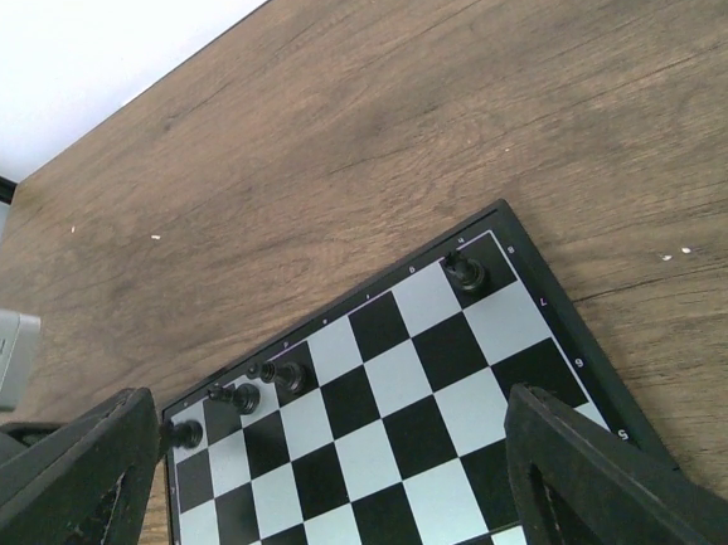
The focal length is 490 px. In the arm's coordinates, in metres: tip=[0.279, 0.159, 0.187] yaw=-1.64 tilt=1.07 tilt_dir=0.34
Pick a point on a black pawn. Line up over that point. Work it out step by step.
Black pawn: pixel (244, 397)
Spot straight below the gripper: (556, 470)
Error right in the picture ≈ -0.167 m
Error up in the picture ≈ 0.045 m
Picture right, in the arm's axes = (cos(yaw), sin(yaw)) = (cos(-1.64), sin(-1.64)) = (-0.069, -0.998)
Picture up, in the arm's axes = (-sin(yaw), cos(yaw)) = (0.998, -0.069)
Move = error right × picture right + error up × picture up = -0.167 × (-0.069, -0.998) + 0.045 × (0.998, -0.069) = (0.056, 0.164) m
New position = tip + move = (0.279, 0.159) + (0.056, 0.164) = (0.335, 0.323) m
Length of the move = √(0.056² + 0.164²) = 0.173 m
Lined up already (within 0.02 m)? 0.173 ≥ 0.02, so no
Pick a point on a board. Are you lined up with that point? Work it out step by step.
Board: pixel (384, 453)
Spot straight below the gripper: (556, 470)
Error right in the picture ≈ -0.077 m
Error up in the picture ≈ 0.010 m
Picture right, in the arm's axes = (cos(yaw), sin(yaw)) = (cos(-1.64), sin(-1.64)) = (-0.069, -0.998)
Picture up, in the arm's axes = (-sin(yaw), cos(yaw)) = (0.998, -0.069)
Move = error right × picture right + error up × picture up = -0.077 × (-0.069, -0.998) + 0.010 × (0.998, -0.069) = (0.015, 0.076) m
New position = tip + move = (0.279, 0.159) + (0.015, 0.076) = (0.294, 0.235) m
Length of the move = √(0.015² + 0.076²) = 0.077 m
Lined up (within 0.02 m)? 0.077 ≥ 0.02, so no
